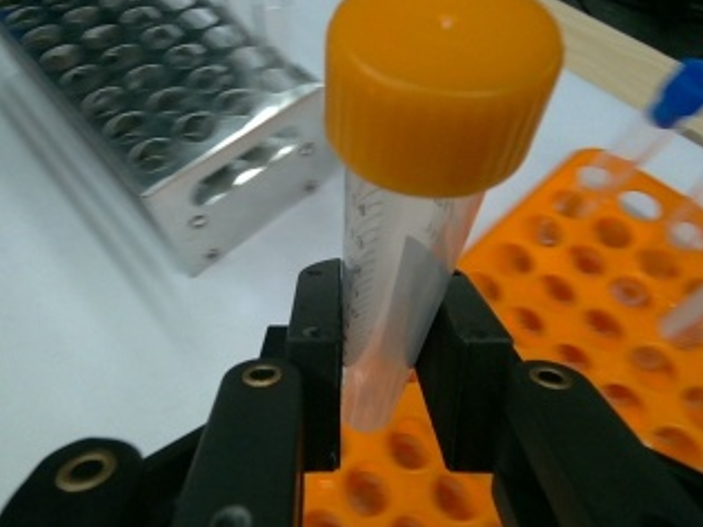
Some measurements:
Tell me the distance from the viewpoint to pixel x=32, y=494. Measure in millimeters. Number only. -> 50
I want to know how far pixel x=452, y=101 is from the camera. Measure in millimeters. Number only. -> 36
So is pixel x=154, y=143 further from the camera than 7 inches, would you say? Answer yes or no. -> Yes.
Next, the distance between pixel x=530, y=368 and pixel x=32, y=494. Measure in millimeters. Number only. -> 64
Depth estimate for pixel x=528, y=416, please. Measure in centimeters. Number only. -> 6.2
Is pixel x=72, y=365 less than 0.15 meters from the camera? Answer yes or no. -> No.
